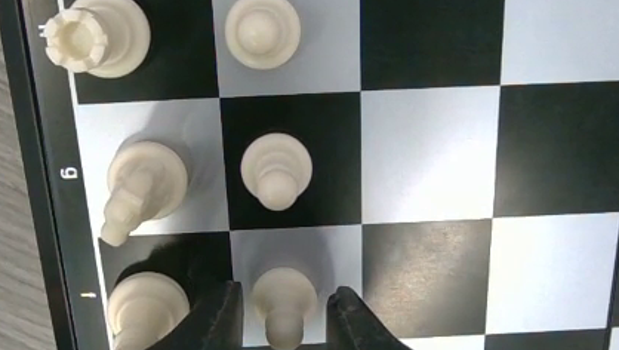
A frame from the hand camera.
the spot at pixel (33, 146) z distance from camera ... 14 cm.
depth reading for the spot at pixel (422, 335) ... 16 cm.
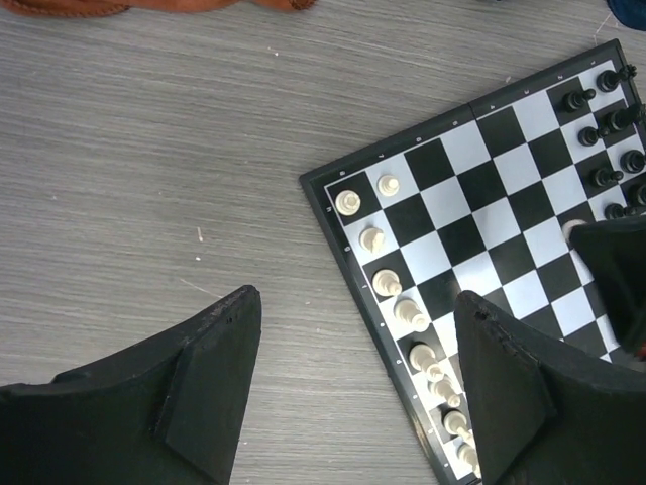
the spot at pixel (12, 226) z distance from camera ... 32 cm.
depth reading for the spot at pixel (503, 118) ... 33 cm.
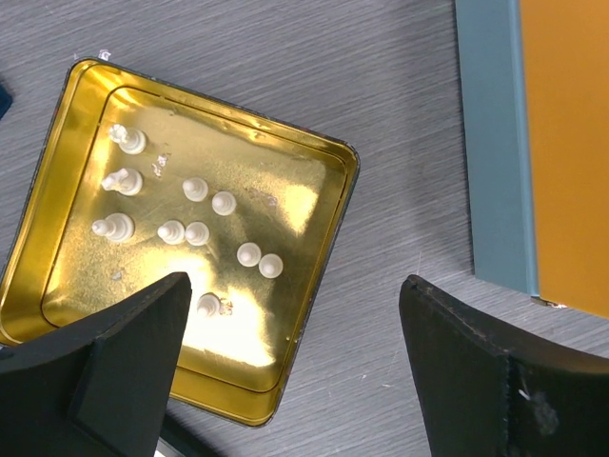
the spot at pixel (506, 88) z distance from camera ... 22 cm.
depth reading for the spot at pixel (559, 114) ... 18 cm.
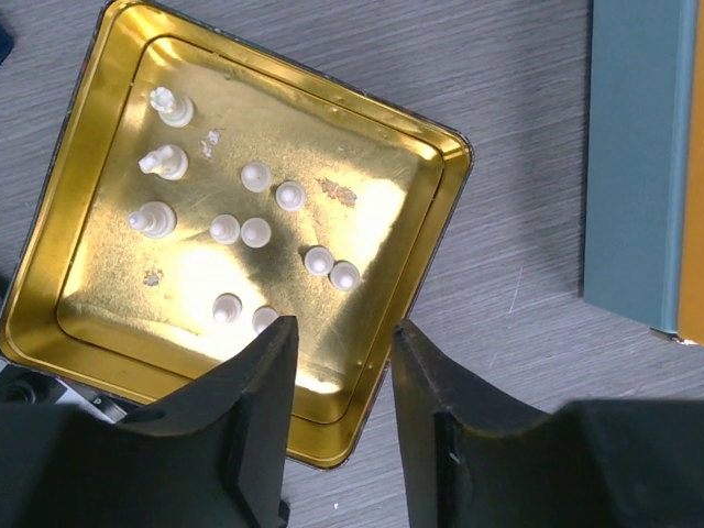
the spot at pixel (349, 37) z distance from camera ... 25 cm.
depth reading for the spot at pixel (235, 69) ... 25 cm.
